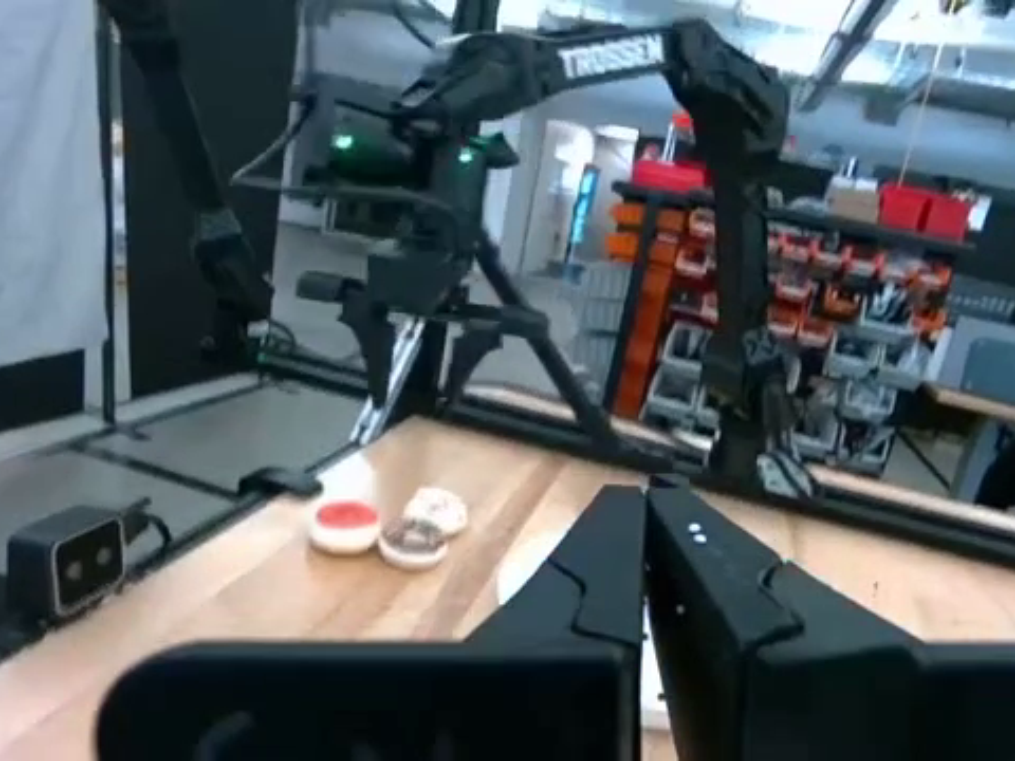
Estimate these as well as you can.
Measured from the camera, the donut at (343, 527) is 19 inches away.
Edge to edge, the donut at (343, 527) spans 2 inches.
